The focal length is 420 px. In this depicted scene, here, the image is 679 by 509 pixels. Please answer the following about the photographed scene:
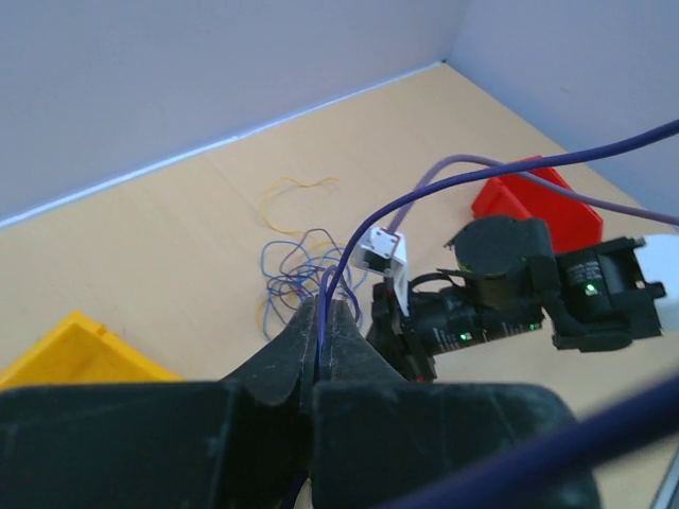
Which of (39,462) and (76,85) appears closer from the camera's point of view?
(39,462)

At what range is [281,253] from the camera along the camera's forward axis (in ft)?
1.75

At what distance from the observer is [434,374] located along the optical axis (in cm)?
38.5

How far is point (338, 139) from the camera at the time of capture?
0.69 metres

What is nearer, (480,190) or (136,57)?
(136,57)

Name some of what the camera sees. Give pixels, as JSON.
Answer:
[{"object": "dark blue wire", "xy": [337, 278]}]

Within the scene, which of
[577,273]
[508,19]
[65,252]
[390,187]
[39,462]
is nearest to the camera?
[39,462]

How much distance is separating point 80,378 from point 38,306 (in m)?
0.10

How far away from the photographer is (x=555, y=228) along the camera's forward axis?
0.64m

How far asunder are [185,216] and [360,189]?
0.25 meters

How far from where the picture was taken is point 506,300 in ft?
1.05

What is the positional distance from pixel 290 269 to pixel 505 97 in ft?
2.10

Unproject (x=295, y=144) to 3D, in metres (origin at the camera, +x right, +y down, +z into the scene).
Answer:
(-0.074, -0.183, 0.657)

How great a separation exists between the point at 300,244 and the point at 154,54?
0.28m

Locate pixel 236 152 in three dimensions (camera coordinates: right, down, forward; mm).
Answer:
(-160, -162, 622)

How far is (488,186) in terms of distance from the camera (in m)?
0.60

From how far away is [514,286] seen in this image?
30.6cm

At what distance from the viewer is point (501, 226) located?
0.31 meters
